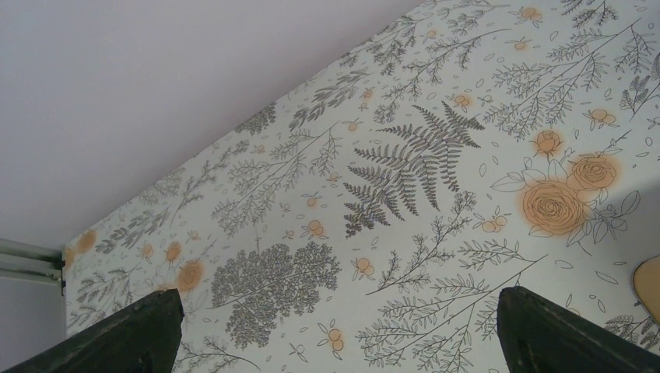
### Tell me how far into the scene pixel 380,320 sits, measured from the camera. Report lengths in m. Roughly is fine. Use a full sentence.
The camera sees pixel 380,320 at a depth of 0.26 m.

### Which is more close to camera, pixel 277,326 or pixel 70,166? Use a full sentence.
Of pixel 277,326 and pixel 70,166, the lower depth value goes to pixel 277,326.

### If you stretched a string from pixel 528,77 straight to pixel 140,315, how long would it be (m)? Roughly is fine. Use a full sentence.
The direct distance between pixel 528,77 and pixel 140,315 works out to 0.34 m.

### Guess how far pixel 528,77 is from the lens. Report lengths in m. Roughly is fine. Use a full sentence.
The camera sees pixel 528,77 at a depth of 0.30 m.

